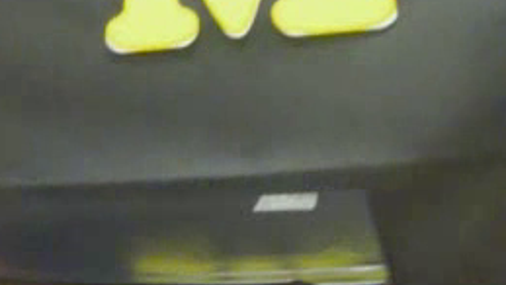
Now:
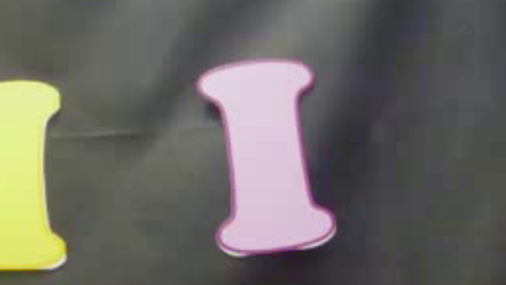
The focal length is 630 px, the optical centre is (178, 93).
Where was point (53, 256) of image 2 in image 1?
[382, 13]
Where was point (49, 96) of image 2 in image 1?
out of view
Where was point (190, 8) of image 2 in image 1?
out of view
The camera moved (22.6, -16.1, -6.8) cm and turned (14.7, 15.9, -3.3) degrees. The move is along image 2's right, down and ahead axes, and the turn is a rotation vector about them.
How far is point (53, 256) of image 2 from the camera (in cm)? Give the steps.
In image 1: (382, 13)
Lens distortion: too large to triangulate
Estimated depth ≈ 88.2 cm
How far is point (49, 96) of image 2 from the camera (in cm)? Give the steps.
In image 1: out of view, so can't triangulate
Estimated depth ≈ 95.1 cm
